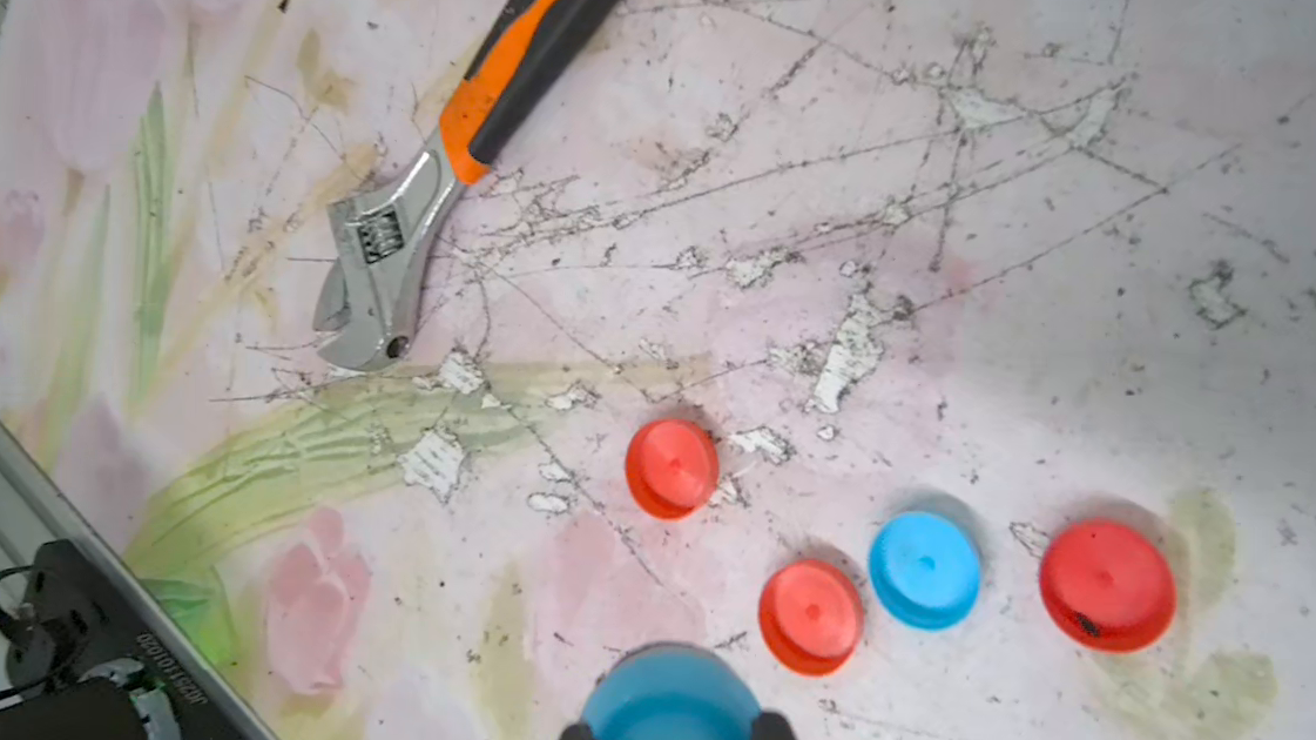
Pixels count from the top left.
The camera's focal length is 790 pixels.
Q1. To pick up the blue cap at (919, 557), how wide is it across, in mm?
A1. 26 millimeters

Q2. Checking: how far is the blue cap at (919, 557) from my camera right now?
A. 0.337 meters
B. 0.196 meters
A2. B. 0.196 meters

